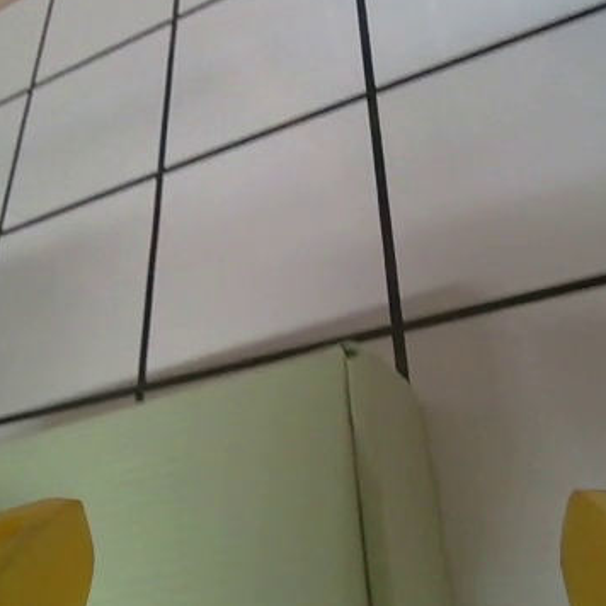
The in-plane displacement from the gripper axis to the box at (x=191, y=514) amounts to 31 mm to the left and 50 mm down.
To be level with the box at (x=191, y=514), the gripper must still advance 52 mm.
